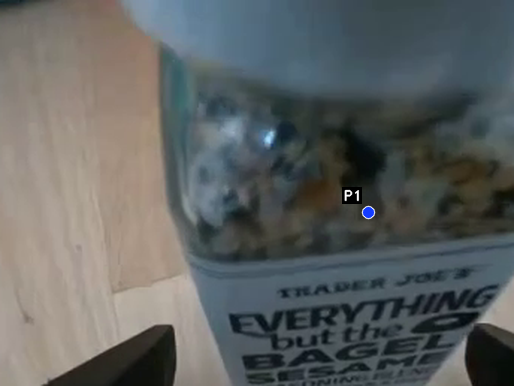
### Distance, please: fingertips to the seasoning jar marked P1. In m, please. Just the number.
0.063

